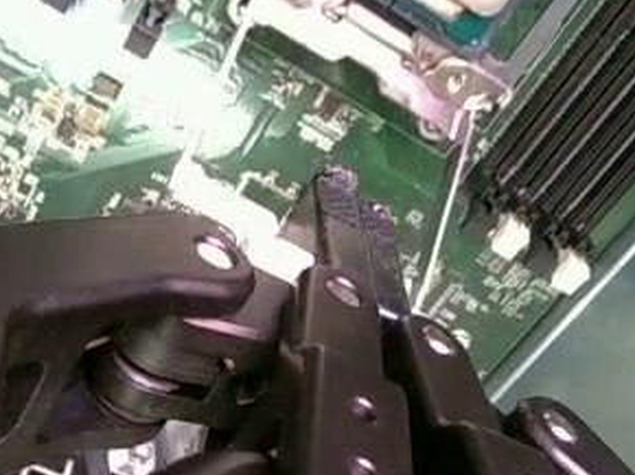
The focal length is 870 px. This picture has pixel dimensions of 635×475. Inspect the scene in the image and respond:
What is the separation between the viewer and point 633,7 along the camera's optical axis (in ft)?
0.704

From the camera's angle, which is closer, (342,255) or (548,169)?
(342,255)

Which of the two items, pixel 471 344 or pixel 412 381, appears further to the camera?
pixel 471 344

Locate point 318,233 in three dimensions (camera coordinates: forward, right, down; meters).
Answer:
(0.147, 0.000, -0.001)

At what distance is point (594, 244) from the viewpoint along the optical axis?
234 mm

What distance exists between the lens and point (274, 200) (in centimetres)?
23.7

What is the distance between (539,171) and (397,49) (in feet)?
0.170

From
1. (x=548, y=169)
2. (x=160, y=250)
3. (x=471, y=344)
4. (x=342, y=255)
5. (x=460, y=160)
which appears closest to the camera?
(x=160, y=250)

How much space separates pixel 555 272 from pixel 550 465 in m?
0.139

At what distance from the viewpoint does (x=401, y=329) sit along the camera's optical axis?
4.92 inches

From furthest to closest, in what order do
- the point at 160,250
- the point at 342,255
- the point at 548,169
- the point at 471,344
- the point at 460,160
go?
1. the point at 471,344
2. the point at 548,169
3. the point at 460,160
4. the point at 342,255
5. the point at 160,250

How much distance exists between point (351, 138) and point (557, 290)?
77 millimetres

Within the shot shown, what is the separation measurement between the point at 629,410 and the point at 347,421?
145 millimetres

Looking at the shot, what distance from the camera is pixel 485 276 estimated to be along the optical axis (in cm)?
25.1

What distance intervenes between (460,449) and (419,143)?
5.56 inches

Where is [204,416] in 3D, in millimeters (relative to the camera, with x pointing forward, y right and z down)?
(113, -15, 24)

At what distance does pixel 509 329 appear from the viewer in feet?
0.852

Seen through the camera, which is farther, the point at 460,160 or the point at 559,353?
the point at 559,353

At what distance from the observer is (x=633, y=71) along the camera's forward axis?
22.2cm

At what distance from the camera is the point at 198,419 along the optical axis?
0.367ft

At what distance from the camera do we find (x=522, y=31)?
0.704 feet

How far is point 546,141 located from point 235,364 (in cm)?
14.2

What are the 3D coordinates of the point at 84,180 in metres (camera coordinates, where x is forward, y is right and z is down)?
(0.231, -0.063, -0.015)
